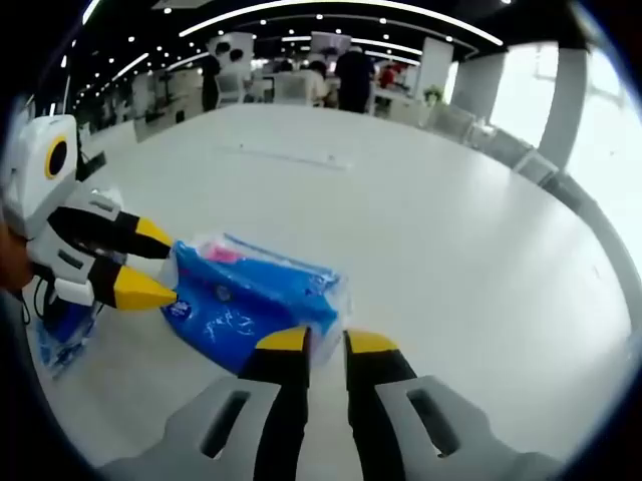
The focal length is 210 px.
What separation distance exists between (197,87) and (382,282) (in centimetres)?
516.9

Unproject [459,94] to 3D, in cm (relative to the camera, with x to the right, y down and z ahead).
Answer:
(310.6, -327.2, 335.3)

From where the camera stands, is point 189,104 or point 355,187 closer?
point 355,187

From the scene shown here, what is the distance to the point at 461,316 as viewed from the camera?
161mm

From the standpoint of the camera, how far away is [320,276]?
0.507 feet

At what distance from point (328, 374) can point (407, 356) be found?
0.203 ft

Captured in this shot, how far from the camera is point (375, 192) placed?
0.991ft

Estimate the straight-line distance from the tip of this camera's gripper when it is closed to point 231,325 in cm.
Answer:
7.7

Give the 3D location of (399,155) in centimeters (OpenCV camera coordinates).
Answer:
(17.0, -18.4, 44.2)

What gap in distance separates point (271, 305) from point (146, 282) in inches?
3.52

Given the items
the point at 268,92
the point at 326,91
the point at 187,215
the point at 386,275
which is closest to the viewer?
the point at 386,275

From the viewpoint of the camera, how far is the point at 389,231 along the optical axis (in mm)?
240

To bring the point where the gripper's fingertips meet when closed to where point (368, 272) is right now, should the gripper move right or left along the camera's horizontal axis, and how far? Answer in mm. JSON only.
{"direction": "right", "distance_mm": 29}

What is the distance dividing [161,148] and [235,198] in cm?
42.1

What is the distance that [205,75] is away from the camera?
7.284ft

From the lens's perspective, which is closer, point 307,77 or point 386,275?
point 386,275

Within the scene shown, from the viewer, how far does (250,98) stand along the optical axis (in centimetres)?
248.1

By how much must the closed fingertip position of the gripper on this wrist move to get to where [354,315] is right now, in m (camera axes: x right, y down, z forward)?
(0.012, 0.008, 0.033)

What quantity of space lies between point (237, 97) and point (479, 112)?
14.365 ft

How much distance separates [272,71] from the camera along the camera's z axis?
8.477ft

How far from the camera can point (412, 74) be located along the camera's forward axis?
362.8 cm

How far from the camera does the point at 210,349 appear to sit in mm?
117

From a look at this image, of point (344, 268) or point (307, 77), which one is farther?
point (307, 77)

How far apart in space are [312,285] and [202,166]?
13.03 inches

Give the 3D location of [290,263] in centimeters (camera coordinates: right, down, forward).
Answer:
(-3.2, 2.5, 19.3)

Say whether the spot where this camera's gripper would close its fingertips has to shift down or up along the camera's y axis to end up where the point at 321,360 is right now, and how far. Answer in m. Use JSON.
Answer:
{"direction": "down", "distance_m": 0.030}

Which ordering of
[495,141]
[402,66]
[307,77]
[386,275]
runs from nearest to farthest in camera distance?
[386,275], [495,141], [307,77], [402,66]
